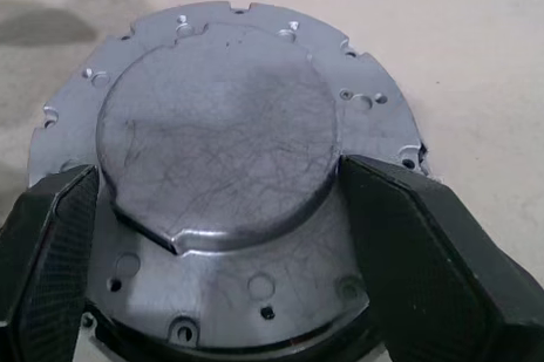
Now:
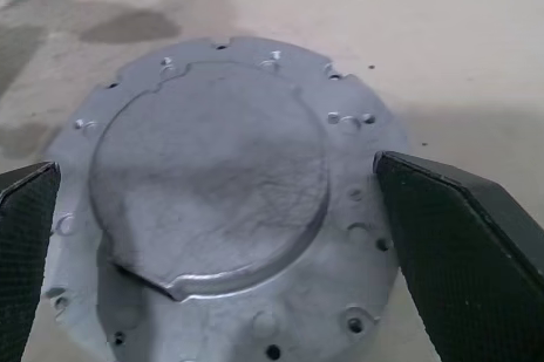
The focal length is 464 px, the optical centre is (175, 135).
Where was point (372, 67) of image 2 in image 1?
hidden
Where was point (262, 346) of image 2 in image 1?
moved
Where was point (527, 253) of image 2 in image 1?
on the gripper
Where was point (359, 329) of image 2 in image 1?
moved
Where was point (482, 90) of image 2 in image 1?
[441, 103]
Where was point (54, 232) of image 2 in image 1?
hidden
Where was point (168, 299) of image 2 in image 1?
moved
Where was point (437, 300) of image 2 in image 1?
on the gripper
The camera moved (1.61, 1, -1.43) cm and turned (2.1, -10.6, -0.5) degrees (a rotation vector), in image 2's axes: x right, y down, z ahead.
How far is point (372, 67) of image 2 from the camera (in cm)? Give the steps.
In image 1: hidden, so can't triangulate
Depth ≈ 16.9 cm
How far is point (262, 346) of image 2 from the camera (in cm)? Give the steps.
In image 1: it moved, so can't triangulate
Depth ≈ 8.9 cm
